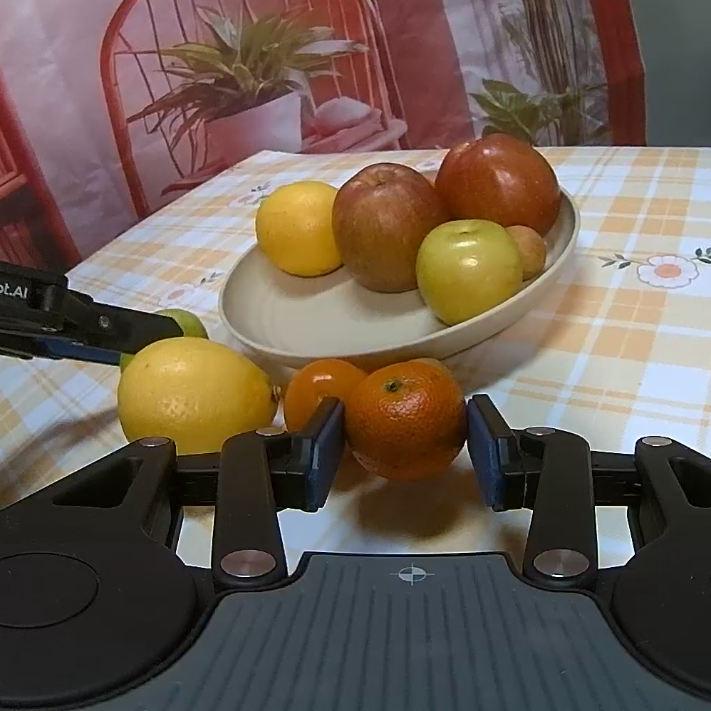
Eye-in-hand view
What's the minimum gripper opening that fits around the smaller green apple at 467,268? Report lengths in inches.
The width across the smaller green apple at 467,268 works out to 1.8in.
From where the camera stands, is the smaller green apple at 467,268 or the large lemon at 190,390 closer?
Looking at the smaller green apple at 467,268 and the large lemon at 190,390, what sits nearer the lens is the large lemon.
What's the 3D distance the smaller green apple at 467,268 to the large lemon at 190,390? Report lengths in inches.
Measured in 3D, the distance from the smaller green apple at 467,268 to the large lemon at 190,390 is 4.6in.
